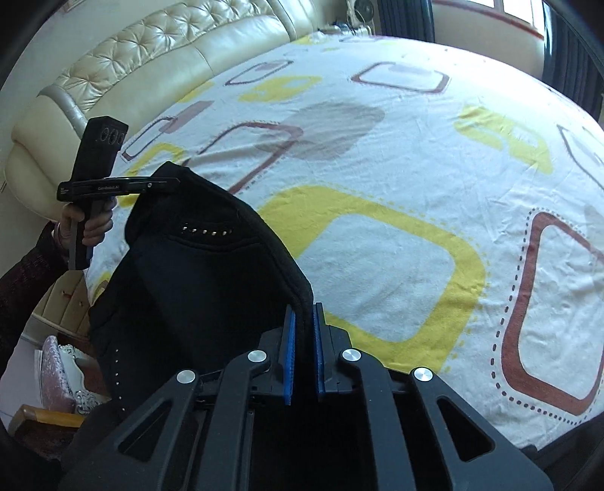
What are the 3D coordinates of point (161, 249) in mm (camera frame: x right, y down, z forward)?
(-177, -2, 244)

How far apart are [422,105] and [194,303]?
1.568 ft

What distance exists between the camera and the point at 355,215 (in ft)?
0.79

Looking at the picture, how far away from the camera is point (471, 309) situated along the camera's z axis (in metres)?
0.16

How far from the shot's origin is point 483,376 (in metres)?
0.13

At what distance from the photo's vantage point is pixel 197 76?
2.428 feet

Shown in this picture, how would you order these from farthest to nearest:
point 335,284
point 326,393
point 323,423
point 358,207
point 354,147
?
point 354,147 → point 358,207 → point 335,284 → point 323,423 → point 326,393

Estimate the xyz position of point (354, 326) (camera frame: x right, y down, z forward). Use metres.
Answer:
(0.040, 0.063, 0.184)

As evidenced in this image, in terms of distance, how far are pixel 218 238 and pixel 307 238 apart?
3.61 inches

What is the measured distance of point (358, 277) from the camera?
205mm

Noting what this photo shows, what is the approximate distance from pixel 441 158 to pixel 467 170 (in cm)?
3.9

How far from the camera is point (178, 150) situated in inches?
18.41

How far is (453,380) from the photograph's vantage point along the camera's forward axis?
0.14 meters

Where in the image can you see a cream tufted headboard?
[151,49]

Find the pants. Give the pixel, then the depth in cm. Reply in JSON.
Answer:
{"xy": [196, 272], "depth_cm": 21.9}

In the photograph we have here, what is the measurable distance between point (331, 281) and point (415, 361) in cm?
10.3

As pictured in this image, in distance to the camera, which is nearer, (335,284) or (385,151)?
(335,284)

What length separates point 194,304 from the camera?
0.21 m

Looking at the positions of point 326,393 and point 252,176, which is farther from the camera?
point 252,176
